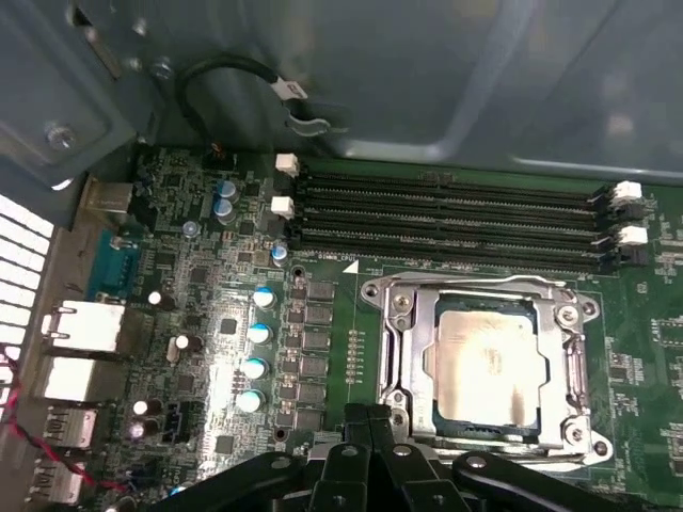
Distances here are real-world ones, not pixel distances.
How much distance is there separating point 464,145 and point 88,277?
16.6cm

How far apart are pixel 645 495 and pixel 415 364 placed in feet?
0.33

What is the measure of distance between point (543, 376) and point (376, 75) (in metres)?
0.13

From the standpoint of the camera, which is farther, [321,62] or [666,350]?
[666,350]

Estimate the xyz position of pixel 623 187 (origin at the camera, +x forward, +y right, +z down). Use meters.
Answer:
(0.178, 0.121, -0.031)

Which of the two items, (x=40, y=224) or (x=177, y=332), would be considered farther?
(x=177, y=332)

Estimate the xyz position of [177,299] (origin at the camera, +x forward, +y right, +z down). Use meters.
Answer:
(0.180, -0.069, 0.016)

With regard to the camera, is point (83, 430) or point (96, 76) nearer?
point (96, 76)

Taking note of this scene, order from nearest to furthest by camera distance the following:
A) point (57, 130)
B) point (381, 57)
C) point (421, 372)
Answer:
point (57, 130) → point (381, 57) → point (421, 372)

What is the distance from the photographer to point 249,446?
16.4cm

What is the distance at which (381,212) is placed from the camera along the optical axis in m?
0.19

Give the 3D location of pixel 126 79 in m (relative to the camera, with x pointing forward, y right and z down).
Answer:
(0.137, -0.069, -0.059)

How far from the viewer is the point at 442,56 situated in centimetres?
13.9

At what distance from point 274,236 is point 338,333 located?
0.05 metres

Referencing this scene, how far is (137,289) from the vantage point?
18.0cm

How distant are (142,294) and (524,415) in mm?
162

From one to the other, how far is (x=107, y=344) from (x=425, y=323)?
0.12 m

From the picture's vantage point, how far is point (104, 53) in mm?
123

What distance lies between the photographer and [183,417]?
159 mm

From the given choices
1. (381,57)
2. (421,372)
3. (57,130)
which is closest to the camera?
(57,130)

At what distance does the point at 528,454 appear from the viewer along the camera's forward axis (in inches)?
6.30

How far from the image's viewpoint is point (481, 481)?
0.328 ft

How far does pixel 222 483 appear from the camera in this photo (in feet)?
0.31
